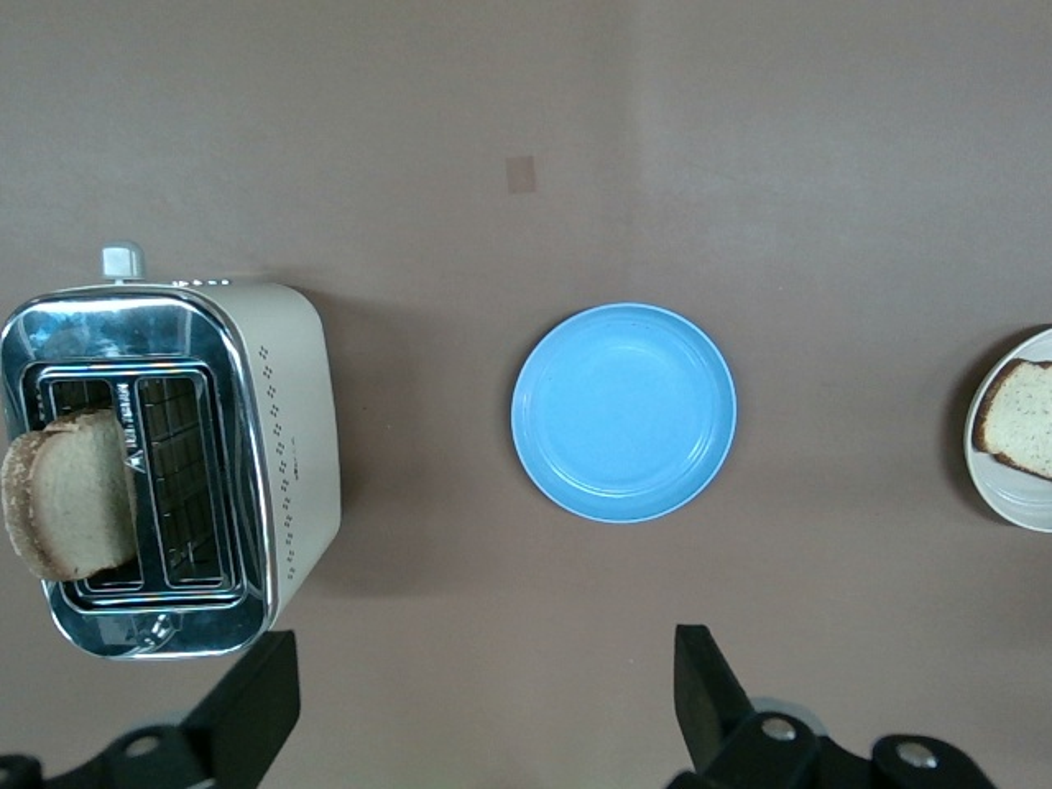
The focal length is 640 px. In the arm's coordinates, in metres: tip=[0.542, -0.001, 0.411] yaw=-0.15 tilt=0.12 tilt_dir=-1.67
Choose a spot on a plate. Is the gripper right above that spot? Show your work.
Plate: pixel (622, 401)
Where the gripper would land: (516, 373)
Error right in the image ~ 0.094 m
Error up in the image ~ -0.027 m
Image right, in the arm's axes = (cos(yaw), sin(yaw)) = (cos(-0.15), sin(-0.15)) = (0.989, -0.149)
Image up, in the arm's axes = (-sin(yaw), cos(yaw)) = (0.149, 0.989)
Move = error right * image right + error up * image up = 0.094 * (0.989, -0.149) + (-0.027) * (0.149, 0.989) = (0.089, -0.041) m
New position = tip + move = (0.542, -0.001) + (0.089, -0.041) = (0.631, -0.042) m
Distance to move = sqrt(0.089**2 + (-0.041)**2) = 0.098 m
Lined up (within 0.02 m)? 0.098 >= 0.02, so no
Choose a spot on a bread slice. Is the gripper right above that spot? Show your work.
Bread slice: pixel (63, 475)
Where the gripper would land: (516, 373)
Error right in the image ~ -0.265 m
Error up in the image ~ -0.022 m
Image right, in the arm's axes = (cos(yaw), sin(yaw)) = (cos(-0.15), sin(-0.15)) = (0.989, -0.149)
Image up, in the arm's axes = (-sin(yaw), cos(yaw)) = (0.149, 0.989)
Move = error right * image right + error up * image up = -0.265 * (0.989, -0.149) + (-0.022) * (0.149, 0.989) = (-0.265, 0.018) m
New position = tip + move = (0.542, -0.001) + (-0.265, 0.018) = (0.277, 0.017) m
Distance to move = sqrt((-0.265)**2 + 0.018**2) = 0.266 m
Lined up (within 0.02 m)? 0.266 >= 0.02, so no
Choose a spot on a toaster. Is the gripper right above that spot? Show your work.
Toaster: pixel (209, 369)
Where the gripper would land: (516, 373)
Error right in the image ~ -0.183 m
Error up in the image ~ 0.037 m
Image right, in the arm's axes = (cos(yaw), sin(yaw)) = (cos(-0.15), sin(-0.15)) = (0.989, -0.149)
Image up, in the arm's axes = (-sin(yaw), cos(yaw)) = (0.149, 0.989)
Move = error right * image right + error up * image up = -0.183 * (0.989, -0.149) + 0.037 * (0.149, 0.989) = (-0.175, 0.064) m
New position = tip + move = (0.542, -0.001) + (-0.175, 0.064) = (0.367, 0.063) m
Distance to move = sqrt((-0.175)**2 + 0.064**2) = 0.186 m
Lined up (within 0.02 m)? 0.186 >= 0.02, so no
